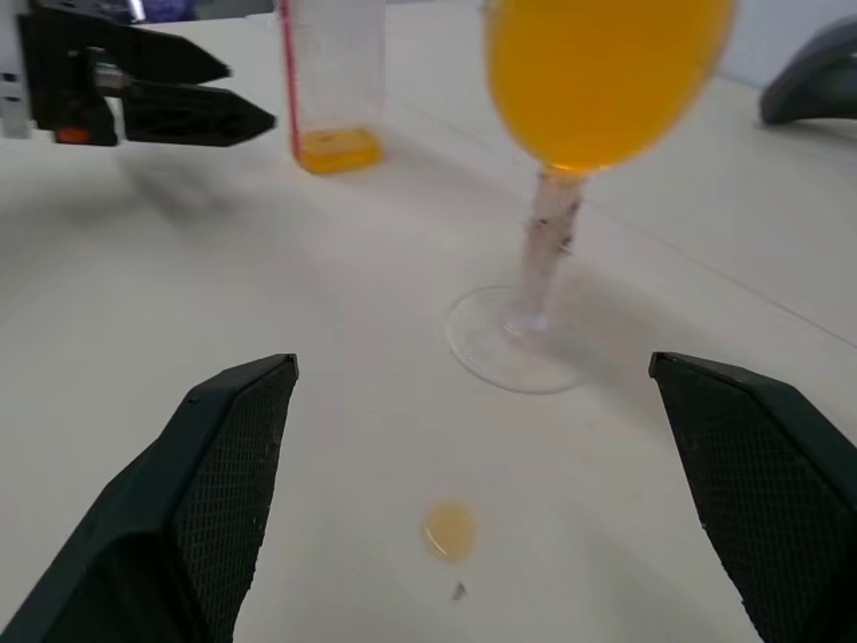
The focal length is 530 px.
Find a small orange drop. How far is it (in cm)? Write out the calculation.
Position in the image: (449, 529)
Edge pixels: (449, 501), (449, 560)
Apparent span = 560 − 501 = 59 px
Physical span ≈ 1.9 cm
Depth = focal length × physical span ÷ apparent span = 530 × 1.9 ÷ 59 = 17.1 cm
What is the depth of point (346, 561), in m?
0.162
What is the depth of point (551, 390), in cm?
22.2
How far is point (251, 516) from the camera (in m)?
0.079
